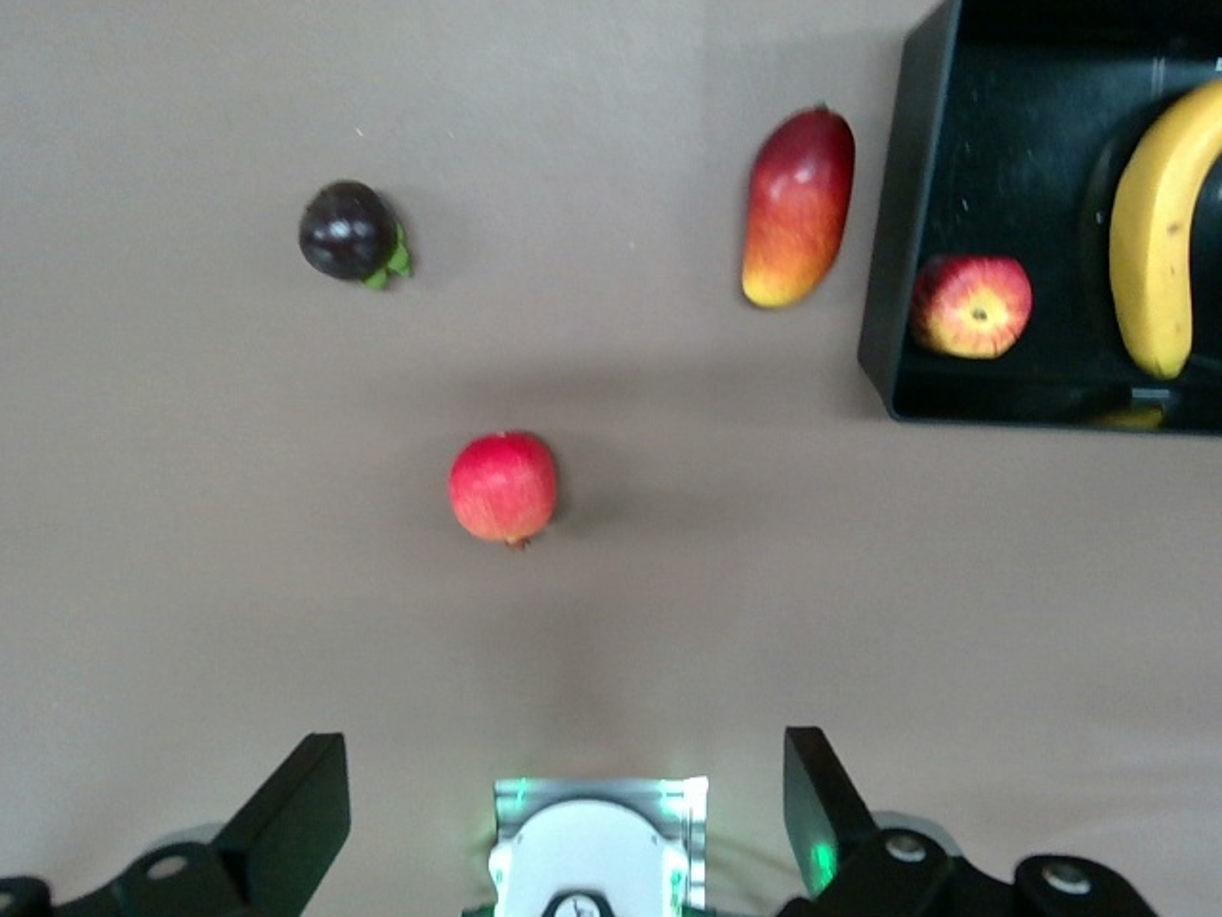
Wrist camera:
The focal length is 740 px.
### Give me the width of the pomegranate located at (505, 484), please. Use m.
0.077

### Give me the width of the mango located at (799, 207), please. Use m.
0.060

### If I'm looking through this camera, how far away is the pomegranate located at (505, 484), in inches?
19.7

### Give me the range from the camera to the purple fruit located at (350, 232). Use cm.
45.3

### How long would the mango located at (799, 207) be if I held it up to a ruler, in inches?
4.5

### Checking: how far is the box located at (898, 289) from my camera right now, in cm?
43.3

